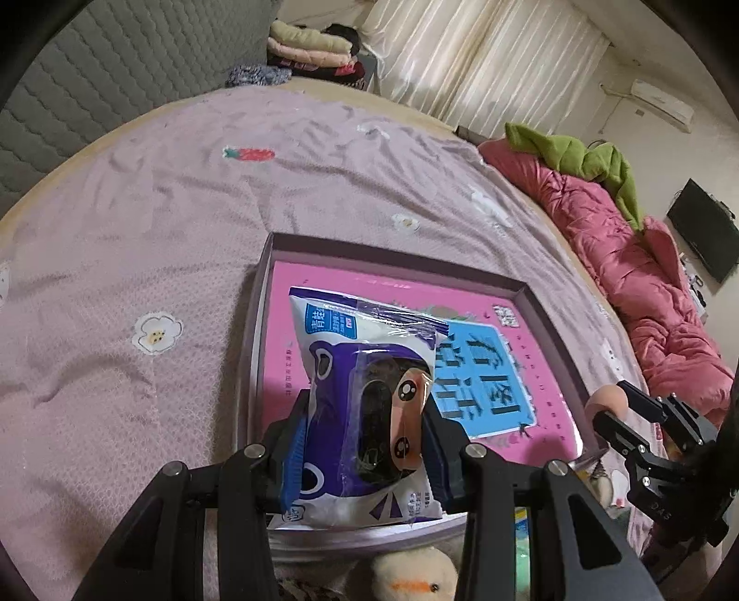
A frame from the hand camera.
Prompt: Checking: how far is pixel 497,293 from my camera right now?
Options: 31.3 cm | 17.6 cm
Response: 31.3 cm

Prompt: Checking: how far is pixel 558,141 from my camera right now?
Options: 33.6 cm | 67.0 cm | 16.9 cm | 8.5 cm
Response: 67.0 cm

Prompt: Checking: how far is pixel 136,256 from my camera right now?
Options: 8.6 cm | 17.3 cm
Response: 17.3 cm

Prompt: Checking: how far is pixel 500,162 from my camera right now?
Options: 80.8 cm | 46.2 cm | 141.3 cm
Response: 80.8 cm

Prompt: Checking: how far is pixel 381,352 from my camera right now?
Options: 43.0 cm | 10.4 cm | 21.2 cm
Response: 10.4 cm

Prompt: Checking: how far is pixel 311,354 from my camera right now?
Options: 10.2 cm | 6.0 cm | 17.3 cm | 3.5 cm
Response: 10.2 cm

